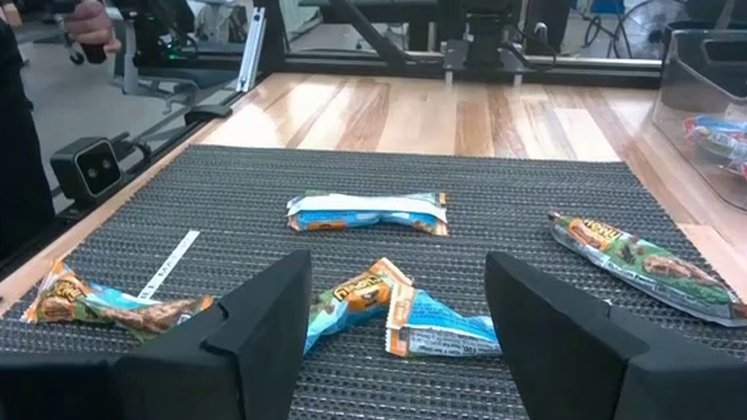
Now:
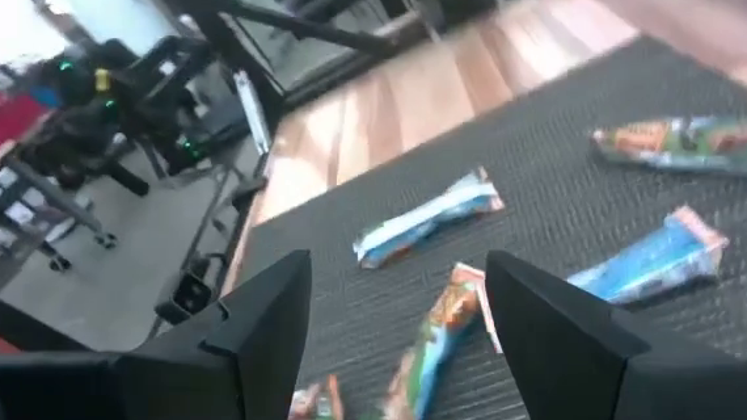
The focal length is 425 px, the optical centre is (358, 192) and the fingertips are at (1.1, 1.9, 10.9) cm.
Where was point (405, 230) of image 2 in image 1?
[348, 209]
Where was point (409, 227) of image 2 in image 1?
[353, 209]
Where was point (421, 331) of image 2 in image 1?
[320, 298]
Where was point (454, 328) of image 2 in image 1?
[355, 308]
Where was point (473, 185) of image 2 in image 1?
[429, 204]
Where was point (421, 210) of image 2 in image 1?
[371, 200]
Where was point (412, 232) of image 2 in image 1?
[352, 215]
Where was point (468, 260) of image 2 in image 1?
[392, 261]
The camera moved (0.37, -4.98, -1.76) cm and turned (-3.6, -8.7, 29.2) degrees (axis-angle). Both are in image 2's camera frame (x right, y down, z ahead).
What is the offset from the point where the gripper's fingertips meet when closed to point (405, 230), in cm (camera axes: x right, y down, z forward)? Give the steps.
Match in image 1: (348, 209)
Lens distortion: small
Without the rotation = (348, 209) rotated by (3.6, 8.7, -29.2) degrees = (413, 170)
Parallax in y = 170 - 230 = -60 px
Pixels from centre = 170 - 192 = -22 px
Depth = (focal length * move down - pixels from centre * move ahead) / parallax = (425 * (-4.98) - (-22) * (-1.76)) / (-60) = (-2116.5 - 38.72) / (-60) = -2155.22 / (-60) = 35.9 cm
Right of the camera = (x - centre x) * depth / focal length = (405 - 358) * 35.9 / 425 = 4.0 cm
Down from the camera = (y - centre y) * depth / focal length = (230 - 192) * 35.9 / 425 = 3.2 cm
Offset = (right, down, depth) - fingertips = (4.0, 3.2, 35.9) - (1.1, 1.9, 10.9) = (2.9, 1.3, 25.0) cm
Would closing now pinch that exact spot? no
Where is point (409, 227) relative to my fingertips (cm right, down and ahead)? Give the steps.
Match in image 1: (353, 209)
Lens distortion: small
Without the rotation = (353, 209) rotated by (3.6, 8.7, -29.2) degrees = (417, 167)
Parallax in y = 167 - 227 = -60 px
Pixels from centre = 167 - 192 = -25 px
Depth = (focal length * move down - pixels from centre * move ahead) / parallax = (425 * (-4.98) - (-25) * (-1.76)) / (-60) = (-2116.5 - 44) / (-60) = -2160.5 / (-60) = 36.0 cm
Right of the camera = (x - centre x) * depth / focal length = (409 - 358) * 36.0 / 425 = 4.3 cm
Down from the camera = (y - centre y) * depth / focal length = (227 - 192) * 36.0 / 425 = 3.0 cm
Offset = (right, down, depth) - fingertips = (4.3, 3.0, 36.0) - (1.1, 1.9, 10.9) = (3.2, 1.1, 25.1) cm
Would closing now pinch that exact spot? no
